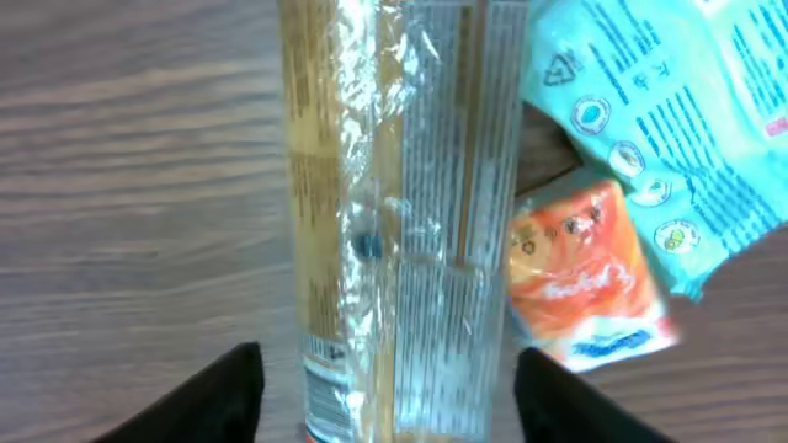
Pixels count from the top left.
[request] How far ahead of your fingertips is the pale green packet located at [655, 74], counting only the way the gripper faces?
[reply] 5.9cm.
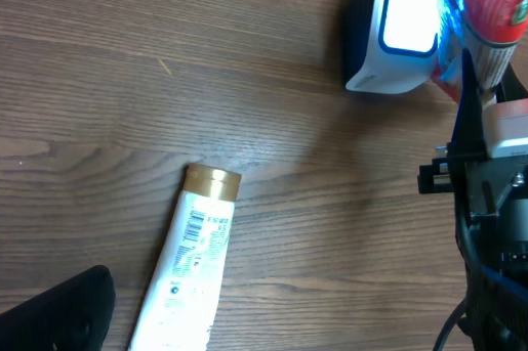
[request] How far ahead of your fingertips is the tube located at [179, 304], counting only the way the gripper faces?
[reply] 13.3cm.
